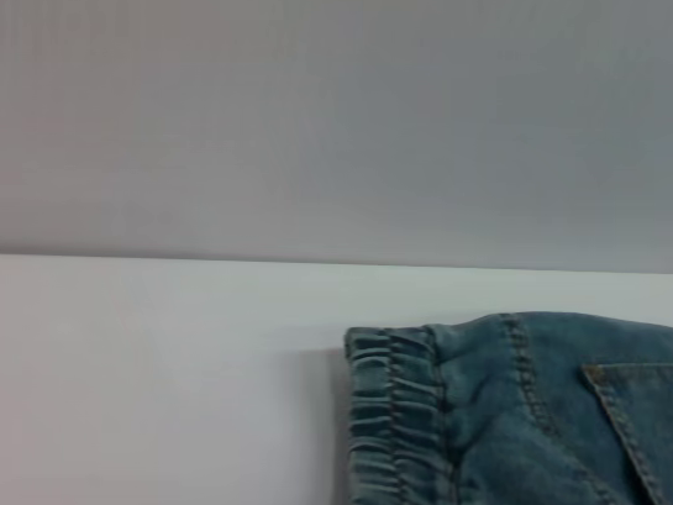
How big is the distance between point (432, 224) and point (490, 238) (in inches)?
1.81

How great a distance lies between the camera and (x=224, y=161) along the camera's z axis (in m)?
0.398

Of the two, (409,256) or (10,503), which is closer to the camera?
(10,503)

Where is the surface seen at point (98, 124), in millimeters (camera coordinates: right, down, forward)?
(-117, -63, 372)

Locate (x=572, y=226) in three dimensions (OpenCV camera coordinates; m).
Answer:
(0.152, -0.017, 0.488)

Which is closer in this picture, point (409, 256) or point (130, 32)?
point (130, 32)

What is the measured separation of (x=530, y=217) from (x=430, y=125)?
10.9 centimetres

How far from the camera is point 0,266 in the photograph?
39.4 cm

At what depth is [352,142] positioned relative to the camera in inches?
15.95

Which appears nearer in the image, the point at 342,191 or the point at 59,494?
the point at 59,494

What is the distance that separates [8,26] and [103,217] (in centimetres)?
11.3

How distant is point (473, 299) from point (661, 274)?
0.168 metres

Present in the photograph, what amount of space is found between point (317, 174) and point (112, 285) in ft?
0.411

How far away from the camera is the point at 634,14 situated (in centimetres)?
38.8

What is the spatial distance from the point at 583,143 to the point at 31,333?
315 mm

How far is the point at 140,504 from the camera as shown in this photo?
0.309 metres

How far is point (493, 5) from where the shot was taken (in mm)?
364

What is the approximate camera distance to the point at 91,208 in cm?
40.5

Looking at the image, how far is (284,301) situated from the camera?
0.419m

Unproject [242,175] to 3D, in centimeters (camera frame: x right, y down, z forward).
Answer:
(-5.1, -4.2, 40.7)

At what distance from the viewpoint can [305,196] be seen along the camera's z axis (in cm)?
42.5
